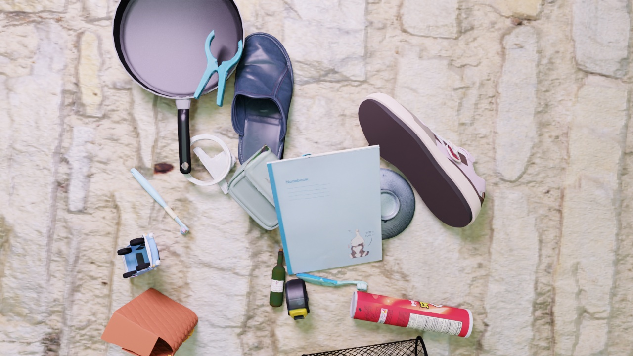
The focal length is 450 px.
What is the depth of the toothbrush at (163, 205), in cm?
83.7
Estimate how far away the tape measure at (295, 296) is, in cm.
81.6
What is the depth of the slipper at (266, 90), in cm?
81.5
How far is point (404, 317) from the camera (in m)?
0.806
